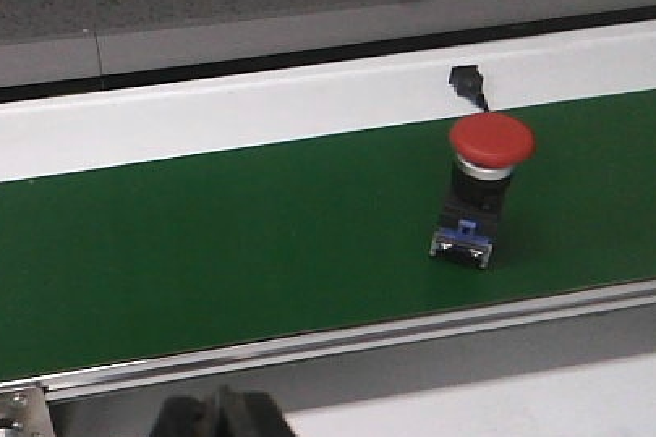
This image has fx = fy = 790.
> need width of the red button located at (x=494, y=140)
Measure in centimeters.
About 4 centimeters.
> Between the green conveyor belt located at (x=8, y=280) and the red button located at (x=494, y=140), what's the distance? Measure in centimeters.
Straight line: 26 centimeters.
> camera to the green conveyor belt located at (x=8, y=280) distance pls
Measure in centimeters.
About 43 centimeters.
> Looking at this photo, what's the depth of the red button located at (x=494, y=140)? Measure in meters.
Maybe 0.38 meters.
